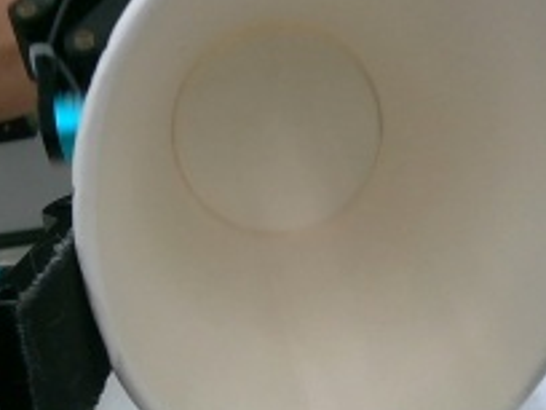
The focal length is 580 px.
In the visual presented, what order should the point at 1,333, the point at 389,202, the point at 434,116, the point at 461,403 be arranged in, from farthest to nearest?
1. the point at 389,202
2. the point at 434,116
3. the point at 461,403
4. the point at 1,333

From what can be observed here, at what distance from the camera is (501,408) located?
9.2 cm

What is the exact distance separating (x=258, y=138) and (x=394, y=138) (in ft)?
0.105

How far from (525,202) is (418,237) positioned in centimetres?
3.0

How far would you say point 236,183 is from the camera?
0.146 m

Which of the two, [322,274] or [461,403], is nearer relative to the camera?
[461,403]

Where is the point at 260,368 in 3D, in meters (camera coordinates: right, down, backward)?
(-0.002, 0.030, -0.105)

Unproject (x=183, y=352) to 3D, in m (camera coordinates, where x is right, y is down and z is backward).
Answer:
(-0.015, 0.025, -0.097)

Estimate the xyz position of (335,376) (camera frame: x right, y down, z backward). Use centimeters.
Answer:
(1.2, 3.2, -10.6)

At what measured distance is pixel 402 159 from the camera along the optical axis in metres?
0.135

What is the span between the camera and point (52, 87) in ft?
0.519

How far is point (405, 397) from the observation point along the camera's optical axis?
10.0 centimetres

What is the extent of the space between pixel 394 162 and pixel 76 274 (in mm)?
81

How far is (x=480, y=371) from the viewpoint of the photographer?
0.317ft

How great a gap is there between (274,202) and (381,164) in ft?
0.094

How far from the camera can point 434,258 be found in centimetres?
11.7

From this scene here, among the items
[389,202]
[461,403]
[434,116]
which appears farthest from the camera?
[389,202]

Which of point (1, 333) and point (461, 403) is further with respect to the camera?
point (461, 403)

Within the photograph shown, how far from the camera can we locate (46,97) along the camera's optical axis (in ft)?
0.522

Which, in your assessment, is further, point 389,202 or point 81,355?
point 389,202

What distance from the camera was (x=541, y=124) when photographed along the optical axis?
0.094 metres

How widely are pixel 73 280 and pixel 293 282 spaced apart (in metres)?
0.062

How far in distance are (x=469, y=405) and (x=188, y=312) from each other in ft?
0.168
